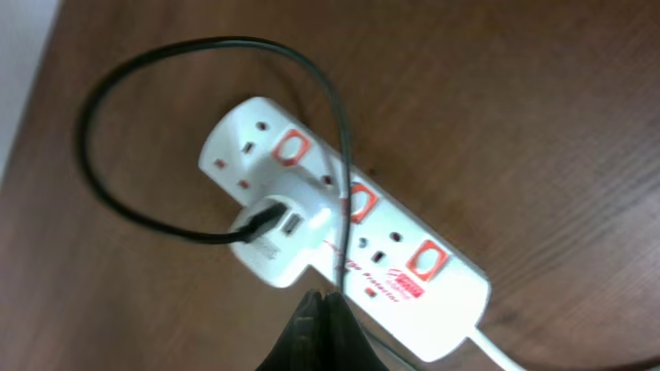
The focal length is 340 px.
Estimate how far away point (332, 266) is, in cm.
21.7
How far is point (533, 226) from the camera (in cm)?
20.2
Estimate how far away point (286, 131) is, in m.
0.213
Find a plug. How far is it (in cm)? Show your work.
Location: (296, 199)
Opposite edges: (256, 201), (313, 248)
Size in pixels = √((313 − 256)² + (248 − 201)²) = 74 px
True size ≈ 4.1 cm
Distance = focal length × true size ÷ size in pixels = 340 × 4.1 ÷ 74 = 18.8 cm
